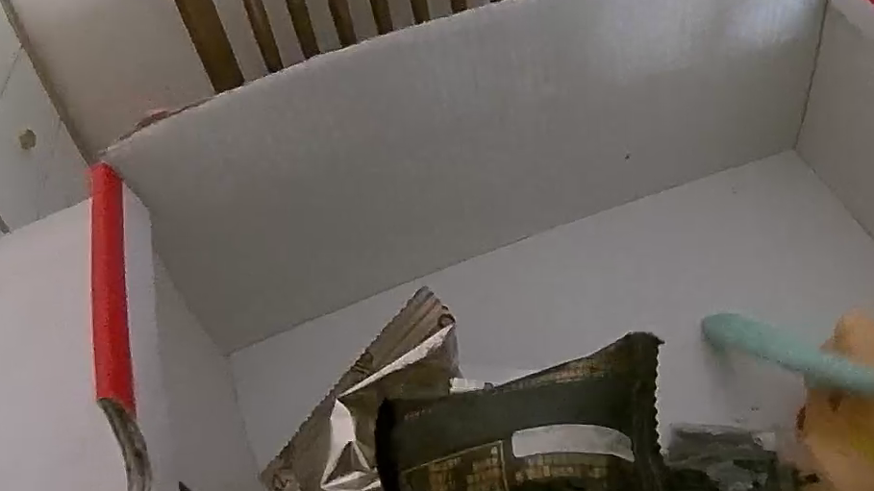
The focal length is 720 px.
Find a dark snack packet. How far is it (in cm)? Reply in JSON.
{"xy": [489, 471], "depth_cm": 13.9}
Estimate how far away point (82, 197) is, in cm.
85.8
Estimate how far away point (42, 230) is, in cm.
32.5
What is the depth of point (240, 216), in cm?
22.3
